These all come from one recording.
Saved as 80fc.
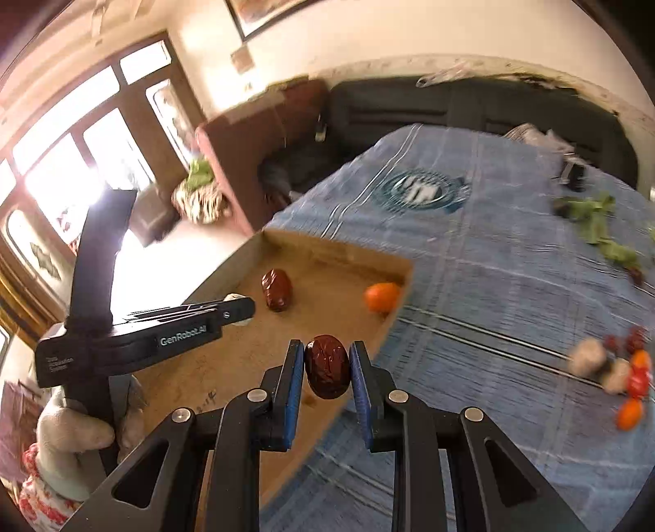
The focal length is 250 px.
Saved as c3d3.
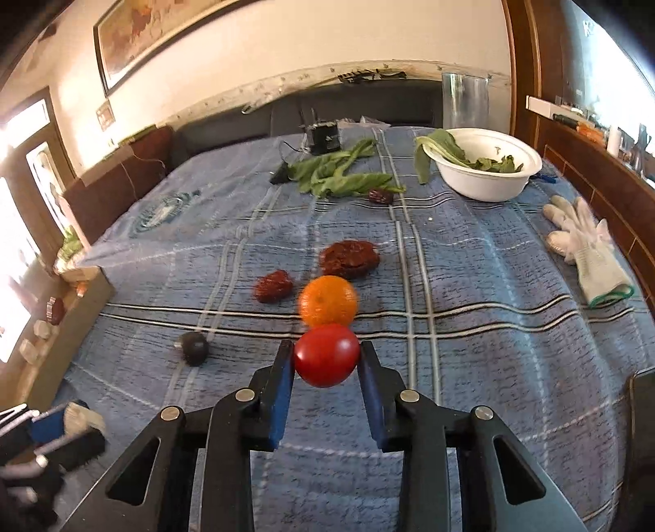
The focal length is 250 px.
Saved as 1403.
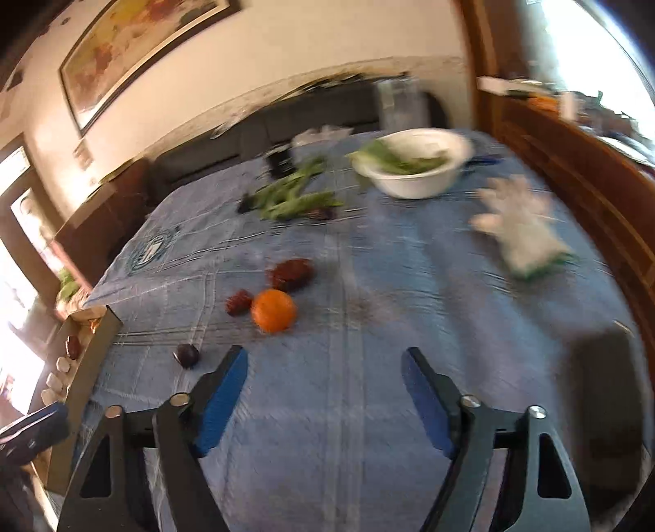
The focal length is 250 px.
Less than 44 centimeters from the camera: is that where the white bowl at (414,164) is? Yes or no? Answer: Yes
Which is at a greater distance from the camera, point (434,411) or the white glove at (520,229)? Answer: The white glove at (520,229) sits farther back.
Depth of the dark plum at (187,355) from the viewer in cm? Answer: The dark plum at (187,355) sits about 20.7 centimeters away.
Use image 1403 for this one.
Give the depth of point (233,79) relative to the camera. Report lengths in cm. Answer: Estimated at 107.9 centimeters.
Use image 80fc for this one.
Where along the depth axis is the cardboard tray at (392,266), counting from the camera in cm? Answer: Close to 22.7 centimeters.
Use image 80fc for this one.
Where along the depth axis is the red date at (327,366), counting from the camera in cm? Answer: 10.7 centimeters or so.
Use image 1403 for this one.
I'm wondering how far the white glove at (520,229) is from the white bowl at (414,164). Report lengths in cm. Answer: Just about 16.7 centimeters.
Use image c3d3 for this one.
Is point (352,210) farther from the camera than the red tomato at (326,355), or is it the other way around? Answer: The farther one is point (352,210).
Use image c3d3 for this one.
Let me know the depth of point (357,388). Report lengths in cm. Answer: About 13.0 centimeters.
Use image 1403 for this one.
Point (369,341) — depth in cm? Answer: 18.5 centimeters from the camera.
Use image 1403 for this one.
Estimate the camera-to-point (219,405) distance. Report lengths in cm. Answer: The camera is 7.6 centimeters from point (219,405).
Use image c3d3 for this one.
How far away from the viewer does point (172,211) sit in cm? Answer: 36.1 centimeters or so.
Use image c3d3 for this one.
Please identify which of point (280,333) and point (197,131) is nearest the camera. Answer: The nearer one is point (280,333).
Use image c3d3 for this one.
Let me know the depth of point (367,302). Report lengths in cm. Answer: I'd say 16.9 centimeters.
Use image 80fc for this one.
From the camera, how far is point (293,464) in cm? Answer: The depth is 12.6 centimeters.
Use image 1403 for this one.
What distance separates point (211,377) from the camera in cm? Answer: 8.5 centimeters, roughly.
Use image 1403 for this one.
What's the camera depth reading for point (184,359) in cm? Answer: 20.5 centimeters or so.
